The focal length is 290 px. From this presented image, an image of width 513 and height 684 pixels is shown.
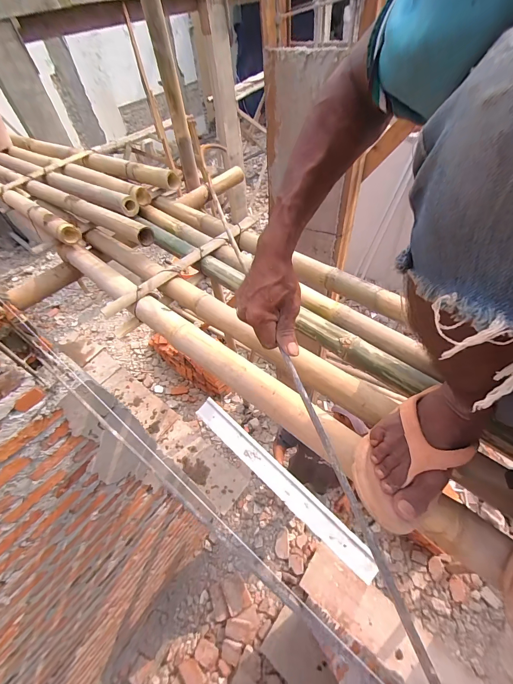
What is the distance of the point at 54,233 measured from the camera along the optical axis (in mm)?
786

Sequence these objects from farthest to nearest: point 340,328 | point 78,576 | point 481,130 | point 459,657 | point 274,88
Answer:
point 459,657 > point 78,576 > point 274,88 > point 340,328 > point 481,130

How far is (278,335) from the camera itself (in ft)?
1.183

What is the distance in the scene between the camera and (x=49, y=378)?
67.5 centimetres

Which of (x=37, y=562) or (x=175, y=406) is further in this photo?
(x=175, y=406)

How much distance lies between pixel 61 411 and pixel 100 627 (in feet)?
4.392

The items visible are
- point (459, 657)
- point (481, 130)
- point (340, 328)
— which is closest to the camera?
point (481, 130)

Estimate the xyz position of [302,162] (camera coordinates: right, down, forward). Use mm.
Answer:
(52, -203, 328)

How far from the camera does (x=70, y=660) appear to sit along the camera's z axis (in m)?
1.242

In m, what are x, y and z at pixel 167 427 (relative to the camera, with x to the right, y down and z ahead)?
(-0.738, 0.713, 2.410)

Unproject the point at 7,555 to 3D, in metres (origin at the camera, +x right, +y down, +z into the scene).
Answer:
(-0.628, 0.537, 0.730)

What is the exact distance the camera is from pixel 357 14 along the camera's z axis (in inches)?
27.61

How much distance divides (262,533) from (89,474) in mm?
1612

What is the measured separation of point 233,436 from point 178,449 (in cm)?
128.2

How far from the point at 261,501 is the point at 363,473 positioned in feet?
6.691

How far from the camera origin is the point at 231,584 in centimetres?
185.0

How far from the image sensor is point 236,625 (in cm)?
170.6

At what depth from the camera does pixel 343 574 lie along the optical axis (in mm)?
1882

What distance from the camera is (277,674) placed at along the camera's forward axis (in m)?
1.595

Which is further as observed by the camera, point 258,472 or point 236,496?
point 236,496

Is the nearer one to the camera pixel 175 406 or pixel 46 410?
pixel 46 410

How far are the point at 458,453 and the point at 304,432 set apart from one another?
199mm

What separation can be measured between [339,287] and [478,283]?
1.867 ft
